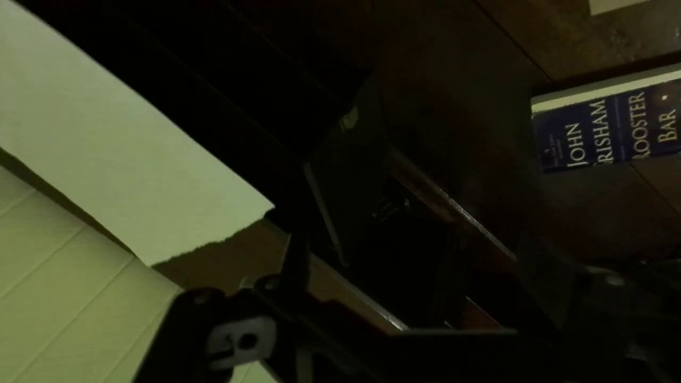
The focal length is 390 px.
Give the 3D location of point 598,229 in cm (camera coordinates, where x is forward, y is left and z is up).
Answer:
(57.0, -37.3, -5.2)

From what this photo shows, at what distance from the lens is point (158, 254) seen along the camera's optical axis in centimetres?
53.0

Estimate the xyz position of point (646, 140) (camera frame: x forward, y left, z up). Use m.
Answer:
(0.434, -0.337, 0.059)

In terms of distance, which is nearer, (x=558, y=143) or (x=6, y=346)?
(x=558, y=143)

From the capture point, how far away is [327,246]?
1.538ft

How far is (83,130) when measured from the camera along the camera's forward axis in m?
0.409

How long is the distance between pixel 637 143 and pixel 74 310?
2.616ft

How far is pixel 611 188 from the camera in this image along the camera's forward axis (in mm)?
522

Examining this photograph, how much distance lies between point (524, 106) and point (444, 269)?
0.820 ft

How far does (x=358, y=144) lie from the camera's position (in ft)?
1.583

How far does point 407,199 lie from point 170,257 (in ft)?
1.169

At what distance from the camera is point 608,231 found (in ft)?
1.858

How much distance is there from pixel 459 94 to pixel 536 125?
102 millimetres

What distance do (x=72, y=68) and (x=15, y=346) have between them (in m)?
0.438

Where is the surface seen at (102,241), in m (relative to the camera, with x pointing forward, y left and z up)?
(0.657, 0.403, -0.081)

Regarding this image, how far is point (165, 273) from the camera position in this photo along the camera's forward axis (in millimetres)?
592

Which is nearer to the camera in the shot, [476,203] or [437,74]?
[437,74]

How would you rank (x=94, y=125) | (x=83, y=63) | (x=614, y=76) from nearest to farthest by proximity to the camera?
(x=83, y=63) < (x=94, y=125) < (x=614, y=76)

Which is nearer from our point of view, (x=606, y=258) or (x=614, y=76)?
(x=614, y=76)

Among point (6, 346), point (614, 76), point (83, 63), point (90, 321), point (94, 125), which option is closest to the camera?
point (83, 63)

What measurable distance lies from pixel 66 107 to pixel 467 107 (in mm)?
463

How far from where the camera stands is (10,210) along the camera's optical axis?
602 millimetres

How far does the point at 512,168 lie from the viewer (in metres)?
0.554
